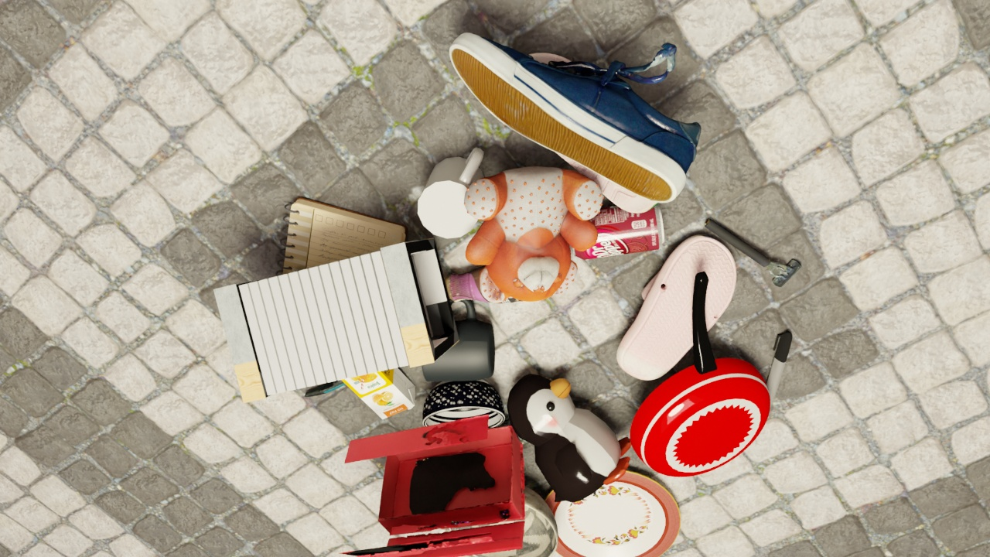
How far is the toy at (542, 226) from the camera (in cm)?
85.4
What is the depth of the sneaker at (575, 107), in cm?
77.3
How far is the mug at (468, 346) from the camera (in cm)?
100.5
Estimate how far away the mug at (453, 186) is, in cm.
88.4
